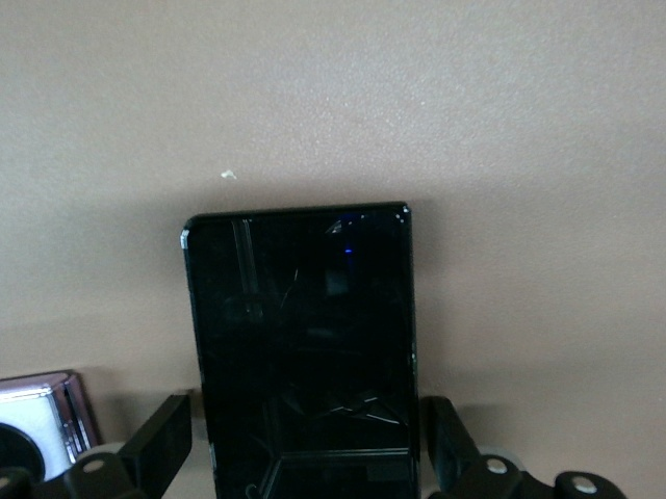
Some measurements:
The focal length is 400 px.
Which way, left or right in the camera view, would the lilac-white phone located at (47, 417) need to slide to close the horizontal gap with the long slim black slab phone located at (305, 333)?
Right.
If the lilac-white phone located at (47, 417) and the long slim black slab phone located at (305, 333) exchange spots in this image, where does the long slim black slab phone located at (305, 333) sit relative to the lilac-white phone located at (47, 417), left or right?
Left.
